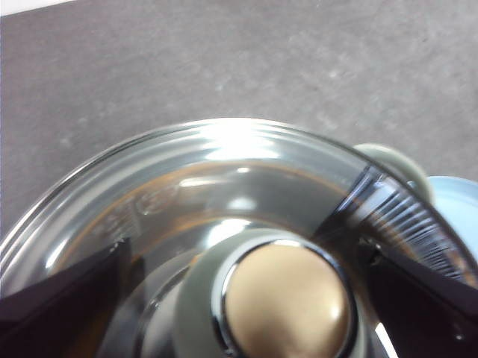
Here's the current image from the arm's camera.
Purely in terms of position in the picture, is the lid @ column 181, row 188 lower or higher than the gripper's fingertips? The lid @ column 181, row 188 is higher in the picture.
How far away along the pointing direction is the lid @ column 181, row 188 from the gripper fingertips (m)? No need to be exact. The lid @ column 181, row 188 is 0.07 m ahead.
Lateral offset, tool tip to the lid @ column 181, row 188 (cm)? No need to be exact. Around 4 cm left.
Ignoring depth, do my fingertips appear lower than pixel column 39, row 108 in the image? Yes.
